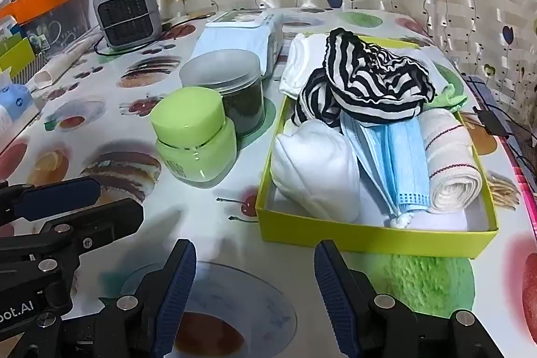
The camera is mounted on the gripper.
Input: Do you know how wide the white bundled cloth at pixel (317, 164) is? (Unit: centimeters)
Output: 5.4 cm
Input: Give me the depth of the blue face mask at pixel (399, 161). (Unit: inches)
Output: 6.2 in
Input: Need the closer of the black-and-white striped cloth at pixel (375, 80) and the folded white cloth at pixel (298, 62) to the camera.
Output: the black-and-white striped cloth
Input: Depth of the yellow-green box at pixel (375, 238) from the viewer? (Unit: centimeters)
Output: 14.9 cm
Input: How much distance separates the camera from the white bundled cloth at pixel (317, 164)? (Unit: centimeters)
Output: 15.1 cm
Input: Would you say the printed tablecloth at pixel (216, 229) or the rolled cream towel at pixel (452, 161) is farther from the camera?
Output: the printed tablecloth
